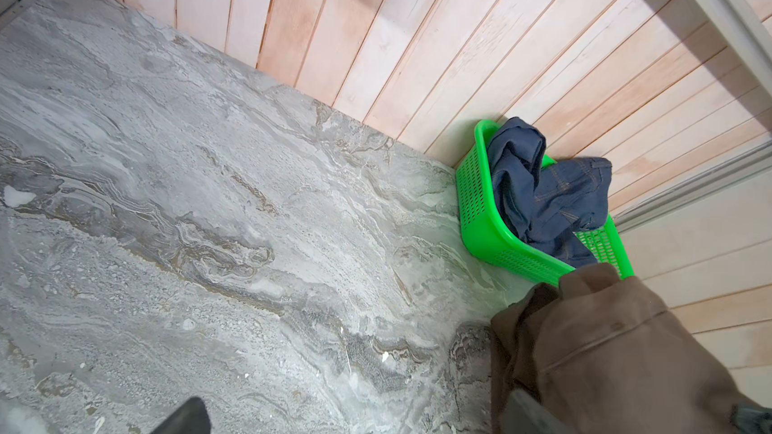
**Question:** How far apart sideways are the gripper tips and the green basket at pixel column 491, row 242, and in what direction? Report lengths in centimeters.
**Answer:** right: 21.8 centimeters

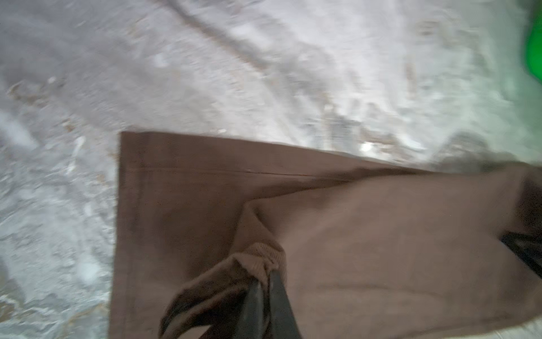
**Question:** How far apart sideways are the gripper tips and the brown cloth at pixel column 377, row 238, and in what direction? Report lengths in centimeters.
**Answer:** right: 12.9 centimeters

